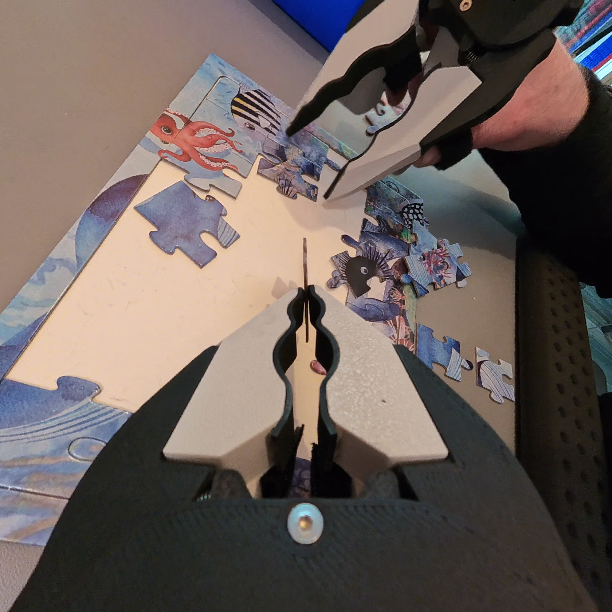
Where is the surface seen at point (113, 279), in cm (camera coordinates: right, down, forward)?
(-9.4, -1.2, 14.4)

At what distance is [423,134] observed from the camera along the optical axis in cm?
17.5

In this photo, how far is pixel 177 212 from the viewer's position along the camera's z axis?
0.17m

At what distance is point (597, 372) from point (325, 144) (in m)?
0.59

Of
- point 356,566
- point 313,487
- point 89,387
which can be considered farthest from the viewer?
point 313,487

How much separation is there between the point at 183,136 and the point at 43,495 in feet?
0.65

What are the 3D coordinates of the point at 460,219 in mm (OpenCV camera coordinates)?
(165, -91, 319)

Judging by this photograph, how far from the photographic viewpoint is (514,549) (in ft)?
0.15

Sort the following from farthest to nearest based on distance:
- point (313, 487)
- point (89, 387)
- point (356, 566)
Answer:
point (313, 487) → point (89, 387) → point (356, 566)

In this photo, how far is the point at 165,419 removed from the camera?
70mm

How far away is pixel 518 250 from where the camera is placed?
1.148 ft

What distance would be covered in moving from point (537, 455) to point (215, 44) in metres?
0.40

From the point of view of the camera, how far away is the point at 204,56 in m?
0.23

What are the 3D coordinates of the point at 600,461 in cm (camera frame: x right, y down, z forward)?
(25.0, 13.3, 24.1)

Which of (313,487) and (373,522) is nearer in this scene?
(373,522)

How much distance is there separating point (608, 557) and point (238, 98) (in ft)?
1.42

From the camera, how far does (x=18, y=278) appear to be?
0.13 metres

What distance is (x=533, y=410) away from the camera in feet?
0.78

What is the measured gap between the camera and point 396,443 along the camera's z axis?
0.211 ft

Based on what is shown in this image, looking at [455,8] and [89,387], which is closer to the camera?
[89,387]

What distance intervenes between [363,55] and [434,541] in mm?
237

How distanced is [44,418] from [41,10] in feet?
0.76

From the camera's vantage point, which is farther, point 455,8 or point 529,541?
point 455,8
